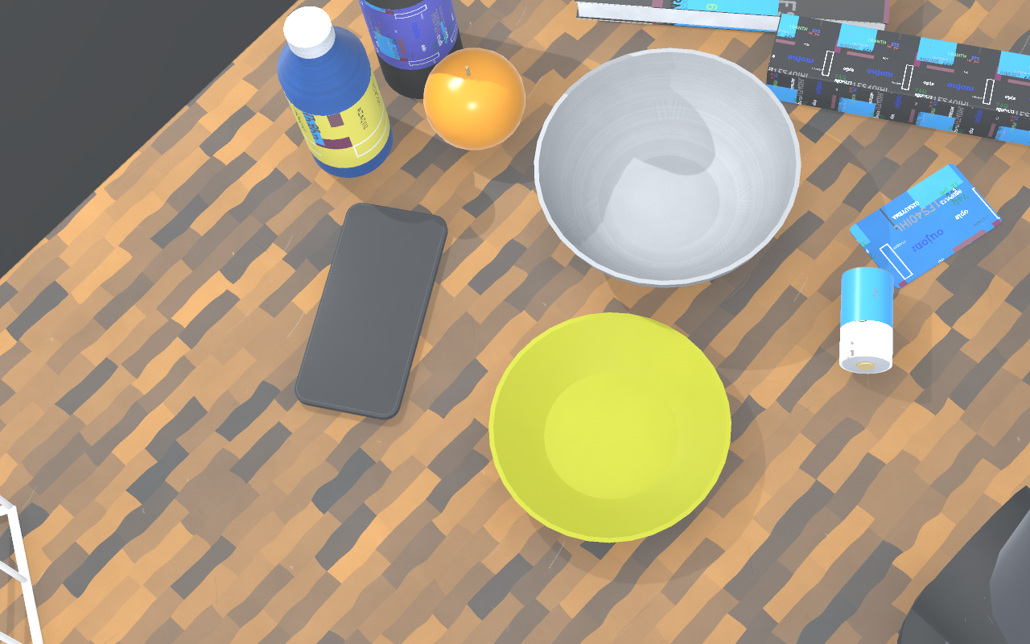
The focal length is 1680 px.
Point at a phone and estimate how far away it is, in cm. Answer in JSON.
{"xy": [372, 311], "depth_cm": 112.0}
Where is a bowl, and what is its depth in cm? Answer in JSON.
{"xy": [667, 167], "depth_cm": 114.4}
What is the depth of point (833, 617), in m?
1.02
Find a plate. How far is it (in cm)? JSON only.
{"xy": [610, 427], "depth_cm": 107.7}
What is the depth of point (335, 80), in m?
1.07
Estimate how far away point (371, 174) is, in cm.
116.9
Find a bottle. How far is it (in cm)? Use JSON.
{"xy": [333, 95], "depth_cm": 107.2}
